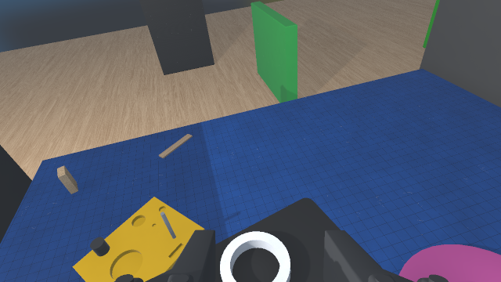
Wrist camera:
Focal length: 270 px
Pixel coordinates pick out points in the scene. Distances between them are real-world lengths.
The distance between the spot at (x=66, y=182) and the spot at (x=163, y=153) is 20.9 centimetres.
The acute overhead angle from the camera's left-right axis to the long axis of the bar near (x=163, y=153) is 53°.
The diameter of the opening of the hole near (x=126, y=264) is 5.1 centimetres.
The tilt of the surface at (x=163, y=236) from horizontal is 0°.
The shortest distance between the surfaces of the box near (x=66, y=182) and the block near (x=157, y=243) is 18.8 centimetres.
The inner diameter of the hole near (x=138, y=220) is 2.5 centimetres.
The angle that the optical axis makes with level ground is 39°.
